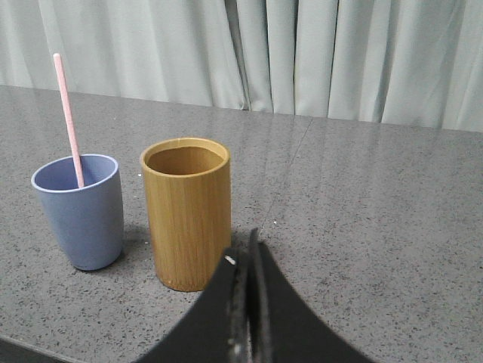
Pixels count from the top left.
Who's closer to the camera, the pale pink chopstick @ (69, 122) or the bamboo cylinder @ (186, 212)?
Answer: bamboo cylinder
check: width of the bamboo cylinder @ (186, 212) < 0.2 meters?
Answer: yes
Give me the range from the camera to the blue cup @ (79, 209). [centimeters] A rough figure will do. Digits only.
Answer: 35
